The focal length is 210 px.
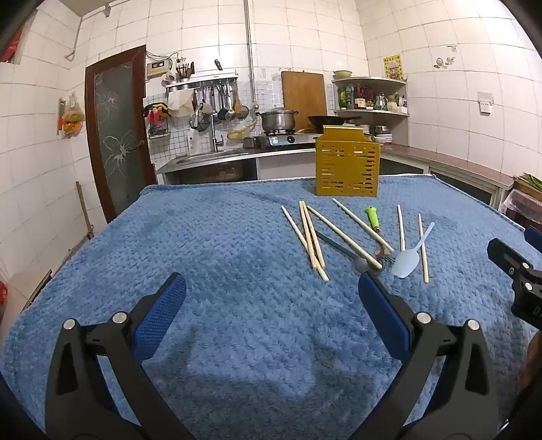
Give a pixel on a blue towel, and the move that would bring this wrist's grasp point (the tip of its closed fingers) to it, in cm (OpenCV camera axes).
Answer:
(203, 243), offset (-10.2, 0.8, 17.9)

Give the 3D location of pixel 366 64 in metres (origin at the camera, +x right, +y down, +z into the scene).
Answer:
(1.064, -1.676, 1.677)

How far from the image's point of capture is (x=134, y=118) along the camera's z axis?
135.1 centimetres

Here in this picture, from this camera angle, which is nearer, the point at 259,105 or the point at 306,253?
the point at 306,253

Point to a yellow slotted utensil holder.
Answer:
(347, 166)

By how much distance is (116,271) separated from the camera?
0.781 feet

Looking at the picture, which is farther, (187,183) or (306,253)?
(187,183)

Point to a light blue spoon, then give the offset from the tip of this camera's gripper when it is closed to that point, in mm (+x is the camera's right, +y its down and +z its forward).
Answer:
[408, 259], offset (179, 22, 93)

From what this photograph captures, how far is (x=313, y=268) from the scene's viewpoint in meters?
0.240

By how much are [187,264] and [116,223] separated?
27.4cm

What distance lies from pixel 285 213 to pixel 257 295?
198 mm

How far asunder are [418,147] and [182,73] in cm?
210.7

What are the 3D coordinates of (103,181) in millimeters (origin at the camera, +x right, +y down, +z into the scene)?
(-1524, -314, 1446)

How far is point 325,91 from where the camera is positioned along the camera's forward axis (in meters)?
1.706

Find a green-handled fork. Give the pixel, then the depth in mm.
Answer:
[373,218], 333 mm

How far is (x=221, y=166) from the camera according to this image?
1242mm

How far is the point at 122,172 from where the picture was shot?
149.0 cm

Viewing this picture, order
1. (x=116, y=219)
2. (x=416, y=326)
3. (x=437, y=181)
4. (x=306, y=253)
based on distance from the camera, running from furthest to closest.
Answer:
(x=437, y=181), (x=116, y=219), (x=306, y=253), (x=416, y=326)

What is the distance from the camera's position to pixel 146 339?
0.059m

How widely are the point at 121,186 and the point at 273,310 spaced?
193.6 cm

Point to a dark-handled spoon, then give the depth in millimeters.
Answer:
(339,248), 271 millimeters

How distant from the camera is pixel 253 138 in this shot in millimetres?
1560
